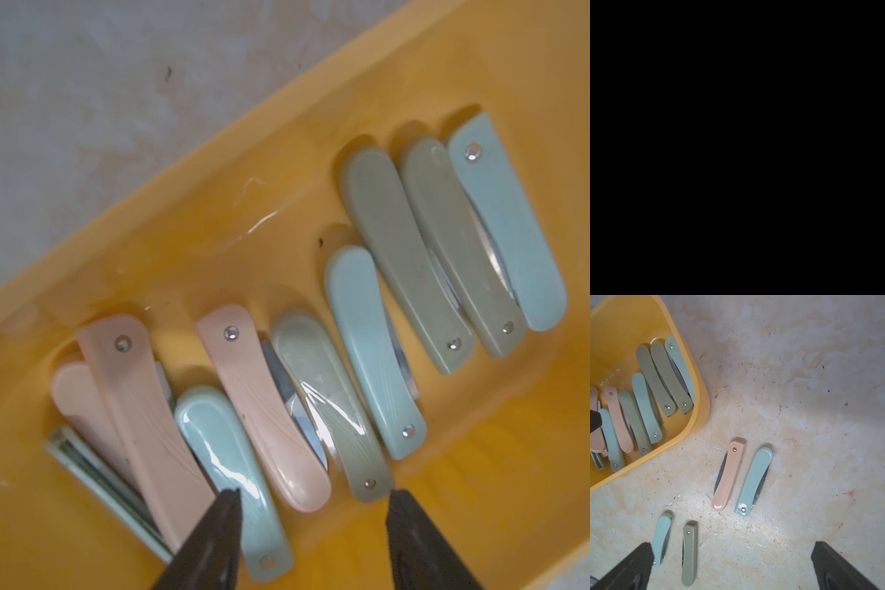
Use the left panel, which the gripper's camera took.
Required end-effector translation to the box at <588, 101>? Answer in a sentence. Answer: Shift 3.5 inches to the right, 3.7 inches up and 2.3 inches forward.
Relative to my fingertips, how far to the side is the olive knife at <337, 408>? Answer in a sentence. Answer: My estimate is 0.6 inches to the right.
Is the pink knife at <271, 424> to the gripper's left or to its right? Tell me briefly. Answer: Left, that's it.
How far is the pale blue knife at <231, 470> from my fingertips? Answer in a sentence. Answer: The fingertips are 2.0 inches from the pale blue knife at <231, 470>.
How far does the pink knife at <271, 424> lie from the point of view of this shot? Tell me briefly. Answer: Around 5.4 inches.
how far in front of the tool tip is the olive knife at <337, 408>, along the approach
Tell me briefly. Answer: Something like 1.8 inches.
